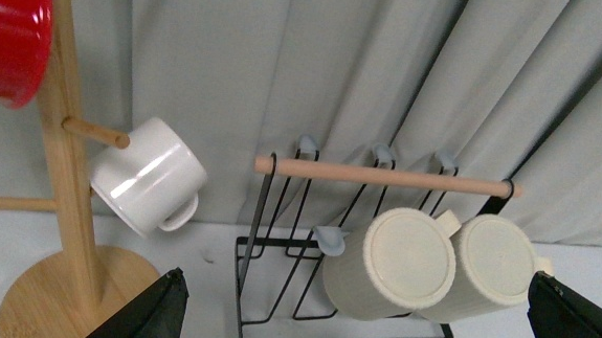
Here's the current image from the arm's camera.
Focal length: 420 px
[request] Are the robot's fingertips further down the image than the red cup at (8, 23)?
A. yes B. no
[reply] A
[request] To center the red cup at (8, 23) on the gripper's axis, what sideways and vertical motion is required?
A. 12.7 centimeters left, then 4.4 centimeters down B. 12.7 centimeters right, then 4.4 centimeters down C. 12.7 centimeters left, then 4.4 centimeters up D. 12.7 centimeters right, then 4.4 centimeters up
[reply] C
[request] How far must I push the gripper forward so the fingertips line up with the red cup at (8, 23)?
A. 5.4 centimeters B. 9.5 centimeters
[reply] B
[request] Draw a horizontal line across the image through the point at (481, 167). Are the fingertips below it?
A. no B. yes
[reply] B
